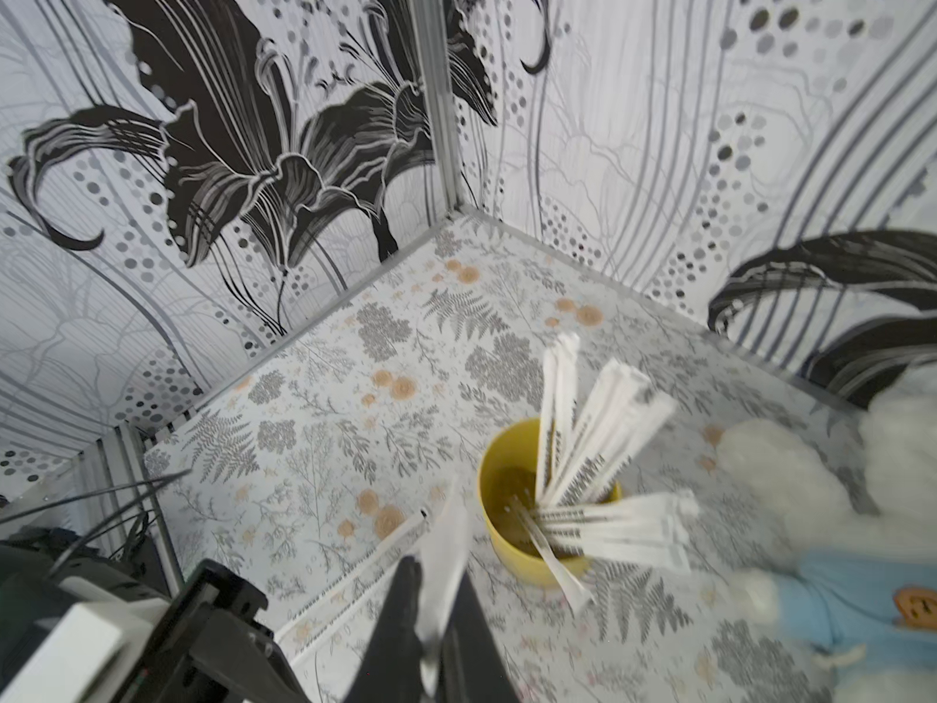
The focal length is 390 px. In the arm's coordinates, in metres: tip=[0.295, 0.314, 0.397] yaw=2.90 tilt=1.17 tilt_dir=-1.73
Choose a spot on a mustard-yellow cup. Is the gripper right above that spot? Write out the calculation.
Mustard-yellow cup: at (507, 472)
Going straight down, the gripper lands at: (432, 576)
Offset right in the picture ≈ 0.025 m
Offset up in the picture ≈ 0.149 m
Picture right, in the arm's axes = (cos(yaw), sin(yaw)) = (cos(2.90), sin(2.90)) = (-0.971, 0.239)
Picture up, in the arm's axes = (-sin(yaw), cos(yaw)) = (-0.239, -0.971)
Move = offset right · picture right + offset up · picture up = 0.025 · (-0.971, 0.239) + 0.149 · (-0.239, -0.971) = (-0.060, -0.139) m
New position = tip + move = (0.295, 0.314) + (-0.060, -0.139) = (0.235, 0.175) m
Length of the move = √((-0.060)² + (-0.139)²) = 0.151 m
Lined up (within 0.02 m)? 0.151 ≥ 0.02, so no
